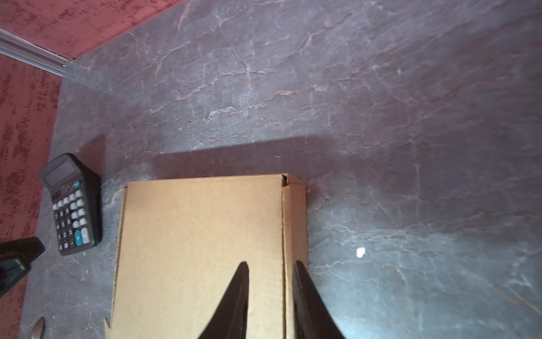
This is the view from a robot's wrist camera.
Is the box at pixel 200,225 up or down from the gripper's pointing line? down
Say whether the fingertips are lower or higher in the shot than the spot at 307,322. higher
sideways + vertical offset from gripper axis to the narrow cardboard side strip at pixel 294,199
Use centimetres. 2.0 cm to the right; 0.6 cm up
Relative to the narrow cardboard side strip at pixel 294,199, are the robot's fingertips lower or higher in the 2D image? lower
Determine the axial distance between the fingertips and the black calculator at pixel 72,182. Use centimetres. 20.7 cm
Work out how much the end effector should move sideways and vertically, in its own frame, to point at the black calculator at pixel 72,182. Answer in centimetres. 31.7 cm to the left; 7.8 cm down
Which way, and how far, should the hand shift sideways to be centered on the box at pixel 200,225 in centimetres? 5.5 cm to the left
